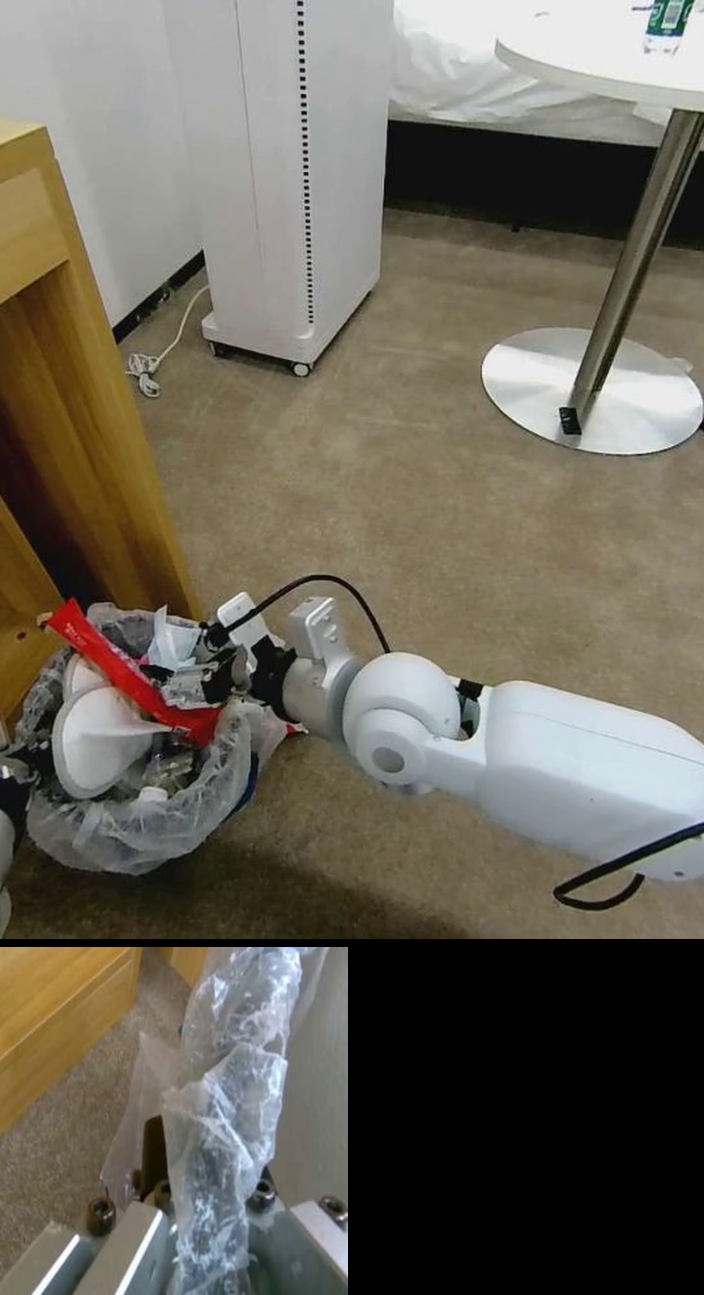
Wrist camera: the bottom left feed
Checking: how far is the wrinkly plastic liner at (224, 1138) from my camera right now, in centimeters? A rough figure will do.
10 centimeters
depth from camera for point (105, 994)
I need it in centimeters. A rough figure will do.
36 centimeters
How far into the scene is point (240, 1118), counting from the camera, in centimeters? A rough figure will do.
10 centimeters
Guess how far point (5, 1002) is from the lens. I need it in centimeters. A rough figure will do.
29 centimeters
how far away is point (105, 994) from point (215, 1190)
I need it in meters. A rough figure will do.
0.30 meters
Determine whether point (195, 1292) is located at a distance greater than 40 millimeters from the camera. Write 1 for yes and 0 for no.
1
